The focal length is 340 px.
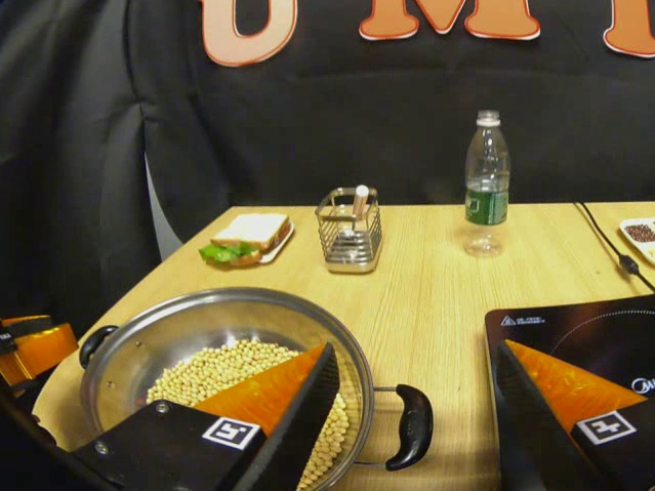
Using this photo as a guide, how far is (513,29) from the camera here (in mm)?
398

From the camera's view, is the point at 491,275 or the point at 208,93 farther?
the point at 208,93

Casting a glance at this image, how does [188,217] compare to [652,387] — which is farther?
[188,217]

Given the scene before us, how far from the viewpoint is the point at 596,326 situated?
212 millimetres

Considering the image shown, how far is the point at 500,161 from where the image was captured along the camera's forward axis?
1.139 feet

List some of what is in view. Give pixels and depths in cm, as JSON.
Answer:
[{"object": "wooden table", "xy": [432, 292], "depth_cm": 39.4}]

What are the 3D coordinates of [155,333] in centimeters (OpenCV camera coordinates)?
(-19.7, 11.3, 31.4)

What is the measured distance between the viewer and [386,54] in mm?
512

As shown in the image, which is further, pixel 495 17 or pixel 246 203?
pixel 246 203

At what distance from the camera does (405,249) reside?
0.496 metres

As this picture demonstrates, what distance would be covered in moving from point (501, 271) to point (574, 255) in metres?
0.122

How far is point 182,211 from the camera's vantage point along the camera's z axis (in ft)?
2.860

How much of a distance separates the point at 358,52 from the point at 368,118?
0.155m

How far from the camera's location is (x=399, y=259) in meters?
0.476

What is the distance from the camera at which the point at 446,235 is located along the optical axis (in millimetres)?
508

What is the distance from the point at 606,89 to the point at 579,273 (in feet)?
1.479

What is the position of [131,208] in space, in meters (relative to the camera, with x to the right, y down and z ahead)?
(-0.535, -0.087, 0.755)

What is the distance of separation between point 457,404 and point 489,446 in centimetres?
5.8
